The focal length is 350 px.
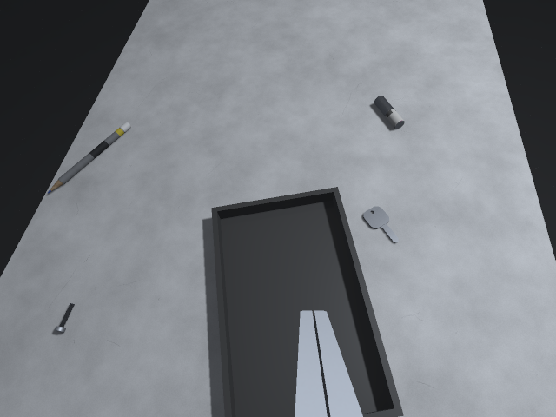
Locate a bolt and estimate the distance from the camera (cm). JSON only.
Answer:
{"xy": [64, 319], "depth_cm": 34.4}

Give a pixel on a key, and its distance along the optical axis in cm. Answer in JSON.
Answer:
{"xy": [380, 221], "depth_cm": 37.6}

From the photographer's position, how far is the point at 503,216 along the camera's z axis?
372 millimetres

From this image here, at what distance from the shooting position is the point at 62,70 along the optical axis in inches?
79.09

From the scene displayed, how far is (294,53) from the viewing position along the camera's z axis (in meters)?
0.532

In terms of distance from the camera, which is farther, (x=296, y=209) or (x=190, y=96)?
(x=190, y=96)

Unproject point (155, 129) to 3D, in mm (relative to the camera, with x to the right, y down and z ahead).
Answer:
(-165, -108, 473)

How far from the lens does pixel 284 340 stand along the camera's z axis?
1.057ft

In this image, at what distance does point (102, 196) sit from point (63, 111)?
5.758 ft

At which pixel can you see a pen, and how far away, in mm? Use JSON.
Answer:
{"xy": [90, 156], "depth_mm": 445}

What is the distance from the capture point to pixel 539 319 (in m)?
0.319

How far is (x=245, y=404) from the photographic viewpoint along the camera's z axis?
299 mm

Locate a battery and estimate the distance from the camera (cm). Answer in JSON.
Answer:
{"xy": [389, 112], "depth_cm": 44.0}

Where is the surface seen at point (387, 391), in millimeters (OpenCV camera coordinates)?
(90, 152, 289)

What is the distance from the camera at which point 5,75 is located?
2026 mm

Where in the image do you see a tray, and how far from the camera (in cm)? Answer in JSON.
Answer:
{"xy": [282, 281], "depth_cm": 35.1}

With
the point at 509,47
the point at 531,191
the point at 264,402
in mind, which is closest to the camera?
the point at 264,402

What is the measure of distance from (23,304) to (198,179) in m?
0.224

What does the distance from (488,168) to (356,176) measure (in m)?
0.152

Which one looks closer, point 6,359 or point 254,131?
point 6,359

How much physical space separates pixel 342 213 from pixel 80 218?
0.993 ft

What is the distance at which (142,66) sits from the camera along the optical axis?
1.777 feet
